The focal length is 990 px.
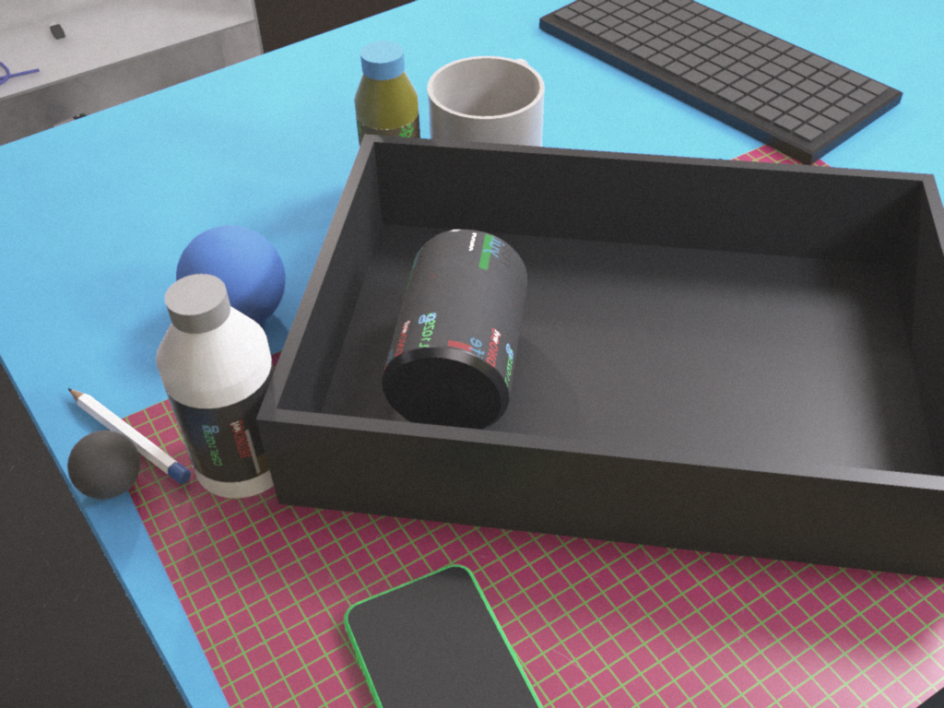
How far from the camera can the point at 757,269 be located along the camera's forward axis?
0.69 meters

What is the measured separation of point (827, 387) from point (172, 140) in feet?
1.79

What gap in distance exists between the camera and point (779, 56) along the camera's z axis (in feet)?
2.85

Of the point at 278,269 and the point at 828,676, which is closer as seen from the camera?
the point at 828,676

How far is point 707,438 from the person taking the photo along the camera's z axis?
590mm

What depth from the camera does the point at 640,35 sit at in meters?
0.89

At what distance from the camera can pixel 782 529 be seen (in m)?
0.52

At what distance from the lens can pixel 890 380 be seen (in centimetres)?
62.0

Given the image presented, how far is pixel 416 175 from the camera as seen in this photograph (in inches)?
27.49

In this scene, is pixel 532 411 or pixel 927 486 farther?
pixel 532 411

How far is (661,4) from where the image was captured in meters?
0.94

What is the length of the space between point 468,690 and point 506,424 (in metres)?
0.17

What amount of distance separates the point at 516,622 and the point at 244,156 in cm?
46.5

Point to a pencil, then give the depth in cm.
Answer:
(134, 436), 59.0 cm

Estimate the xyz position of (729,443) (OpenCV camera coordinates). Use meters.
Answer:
(0.153, 0.053, 0.587)

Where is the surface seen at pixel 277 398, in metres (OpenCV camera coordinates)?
(-0.102, 0.023, 0.521)

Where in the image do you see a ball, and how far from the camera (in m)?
[103, 465], 0.544 m

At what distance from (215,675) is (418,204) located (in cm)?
35.9

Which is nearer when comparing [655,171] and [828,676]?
[828,676]
